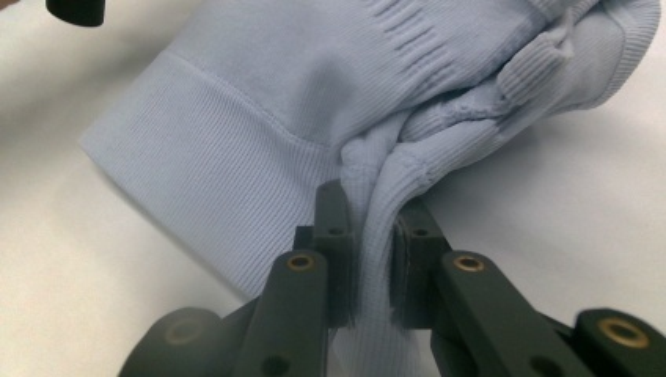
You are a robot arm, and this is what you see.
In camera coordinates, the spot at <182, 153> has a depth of 5 in.
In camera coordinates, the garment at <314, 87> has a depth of 4 in.
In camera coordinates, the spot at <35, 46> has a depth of 8 in.
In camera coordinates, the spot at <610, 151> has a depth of 5 in.
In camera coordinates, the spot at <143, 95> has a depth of 5 in.
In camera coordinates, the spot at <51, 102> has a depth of 7 in.
